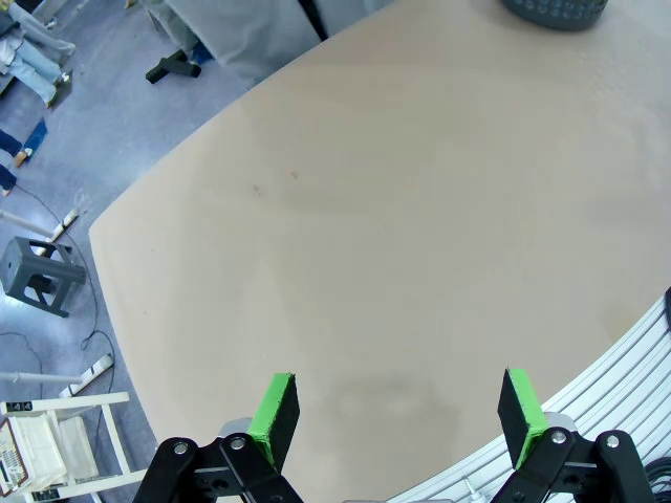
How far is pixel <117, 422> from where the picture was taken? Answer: 57.0 inches
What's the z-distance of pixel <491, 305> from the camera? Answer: 15.2 inches
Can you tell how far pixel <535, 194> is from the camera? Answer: 15.7 inches
